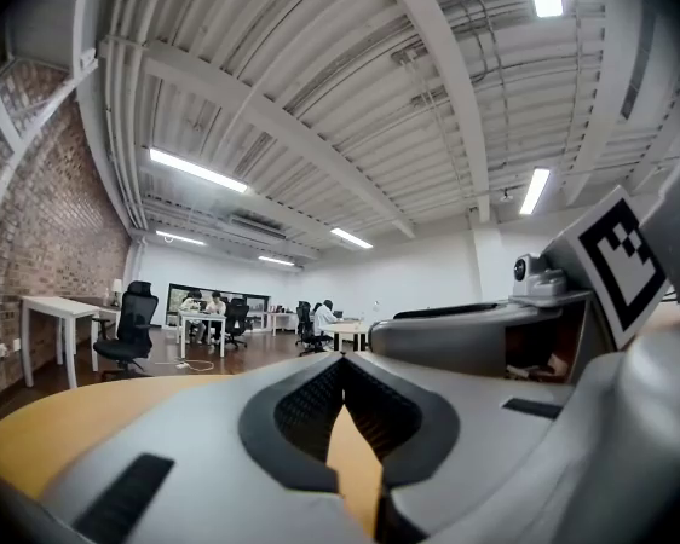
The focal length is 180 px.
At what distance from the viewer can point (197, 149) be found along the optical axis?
5.433ft

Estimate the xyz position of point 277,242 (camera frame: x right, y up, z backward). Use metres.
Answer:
(-1.461, 0.694, -4.100)

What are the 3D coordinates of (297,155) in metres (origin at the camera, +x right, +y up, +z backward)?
(-0.528, 1.452, -1.981)

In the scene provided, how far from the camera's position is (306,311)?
3362mm

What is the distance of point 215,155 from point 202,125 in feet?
1.437

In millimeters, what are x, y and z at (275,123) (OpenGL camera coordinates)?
(-577, 1335, -1298)

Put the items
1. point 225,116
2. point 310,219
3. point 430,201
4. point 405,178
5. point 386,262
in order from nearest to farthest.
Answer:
point 225,116 → point 405,178 → point 430,201 → point 310,219 → point 386,262

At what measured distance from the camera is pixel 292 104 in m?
1.321

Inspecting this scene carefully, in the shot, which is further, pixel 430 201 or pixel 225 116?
pixel 430 201

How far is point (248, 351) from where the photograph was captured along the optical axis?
305.2 centimetres

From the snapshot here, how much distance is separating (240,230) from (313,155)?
244.9cm

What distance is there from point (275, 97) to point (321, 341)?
354.4 centimetres

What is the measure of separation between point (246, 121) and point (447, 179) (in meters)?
2.773

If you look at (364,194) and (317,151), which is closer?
(317,151)

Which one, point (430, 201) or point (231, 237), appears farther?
point (231, 237)

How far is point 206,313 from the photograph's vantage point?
274.5 centimetres

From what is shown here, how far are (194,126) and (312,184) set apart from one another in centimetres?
175.3

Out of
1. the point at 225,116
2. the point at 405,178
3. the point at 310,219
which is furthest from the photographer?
the point at 310,219

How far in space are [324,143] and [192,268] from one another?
404.9 cm

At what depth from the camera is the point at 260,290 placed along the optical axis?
4.609 m

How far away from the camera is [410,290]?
3.806 m

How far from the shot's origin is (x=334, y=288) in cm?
482.0

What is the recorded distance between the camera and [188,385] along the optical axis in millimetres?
417
